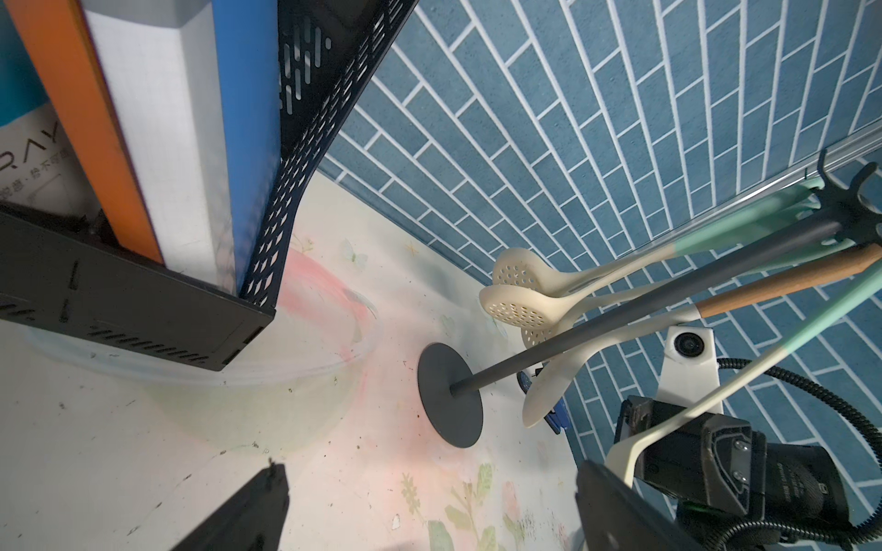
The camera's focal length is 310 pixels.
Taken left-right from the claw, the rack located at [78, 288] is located 17.5cm to the left.
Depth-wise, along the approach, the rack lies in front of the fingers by 7.6cm.
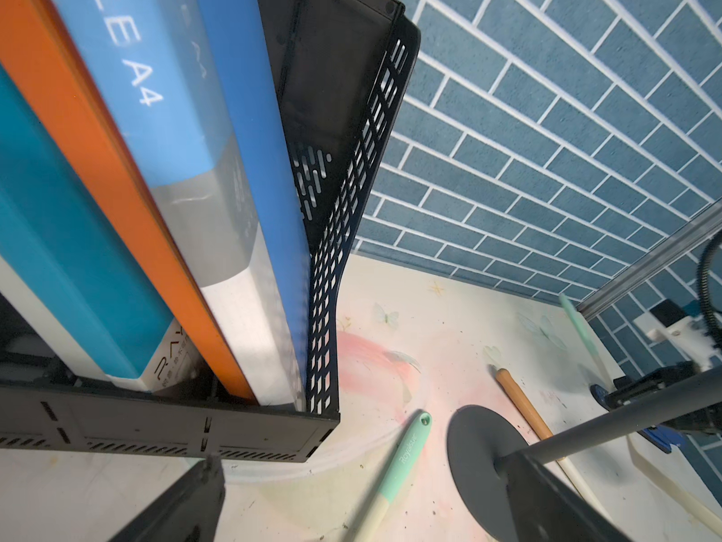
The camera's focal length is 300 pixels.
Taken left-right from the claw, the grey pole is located 22.0cm to the right.
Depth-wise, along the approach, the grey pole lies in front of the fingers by 9.9cm.
